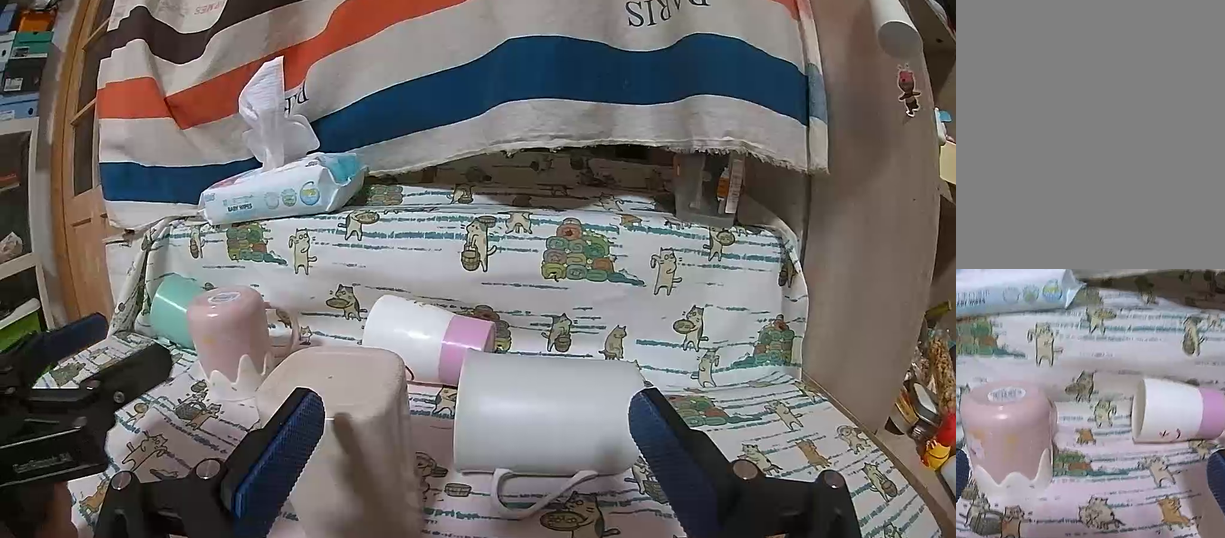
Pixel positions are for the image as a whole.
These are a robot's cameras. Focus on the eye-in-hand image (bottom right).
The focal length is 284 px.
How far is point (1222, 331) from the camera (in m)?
0.373
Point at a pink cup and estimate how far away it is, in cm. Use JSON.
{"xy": [1009, 433], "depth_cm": 21.6}
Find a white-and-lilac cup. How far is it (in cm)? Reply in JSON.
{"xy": [1180, 417], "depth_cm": 30.1}
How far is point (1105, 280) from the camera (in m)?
0.492
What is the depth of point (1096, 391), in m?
0.378
